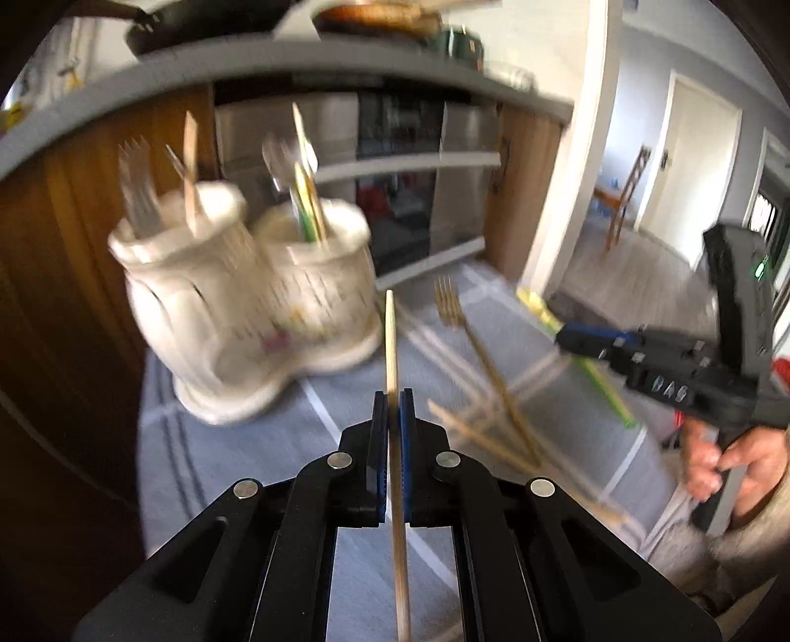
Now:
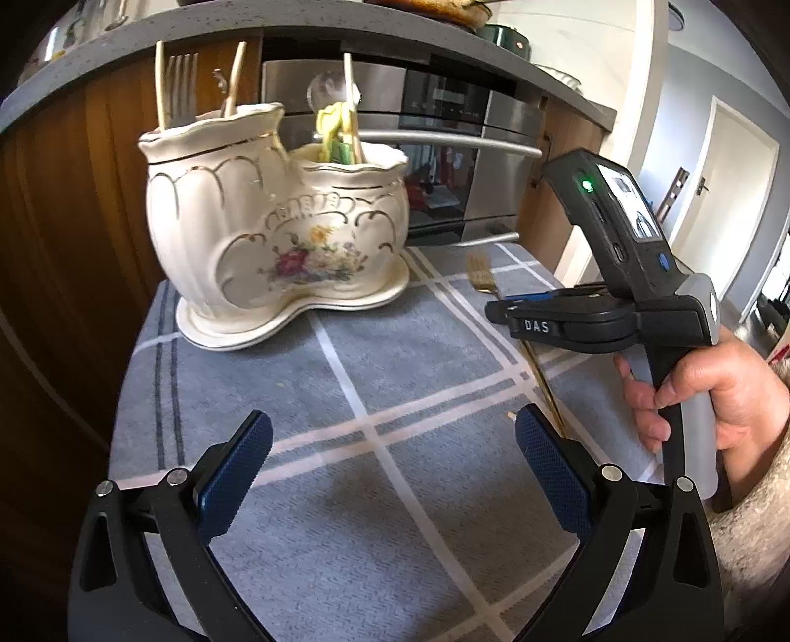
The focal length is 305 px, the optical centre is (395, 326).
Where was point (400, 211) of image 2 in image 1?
[366, 279]
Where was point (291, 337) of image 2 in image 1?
[284, 400]
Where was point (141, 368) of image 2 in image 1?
[153, 442]
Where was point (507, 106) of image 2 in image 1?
[463, 115]
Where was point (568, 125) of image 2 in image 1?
[525, 124]
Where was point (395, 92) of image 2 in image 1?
[350, 120]
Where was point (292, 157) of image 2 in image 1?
[259, 242]
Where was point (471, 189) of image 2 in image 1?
[434, 204]
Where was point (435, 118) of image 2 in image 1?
[392, 139]
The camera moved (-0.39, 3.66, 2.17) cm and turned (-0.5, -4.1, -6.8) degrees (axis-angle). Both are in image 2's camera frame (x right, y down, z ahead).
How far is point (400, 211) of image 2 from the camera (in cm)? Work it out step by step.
In image 1: (366, 279)
Lens distortion: small
Without the rotation = (366, 279) rotated by (0.5, 4.1, 6.8) degrees = (394, 275)
Shift in y = 275 − 211 = 64 px
Pixels from centre = 275 − 326 = -51 px
Depth = (focal length × move down − pixels from centre × move ahead) / shift = (305 × 3.66 − (-51) × 2.17) / 64 = (1116.3 − (-110.67)) / 64 = 1226.97 / 64 = 19.2 cm
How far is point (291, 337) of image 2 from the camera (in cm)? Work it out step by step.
In image 1: (284, 400)
Lens distortion: small
Without the rotation = (284, 400) rotated by (0.5, 4.1, 6.8) degrees = (301, 383)
Shift in y = 383 − 337 = 46 px
Pixels from centre = 383 − 326 = 57 px
Depth = (focal length × move down − pixels from centre × move ahead) / shift = (305 × 3.66 − 57 × 2.17) / 46 = (1116.3 − 123.69) / 46 = 992.61 / 46 = 21.6 cm
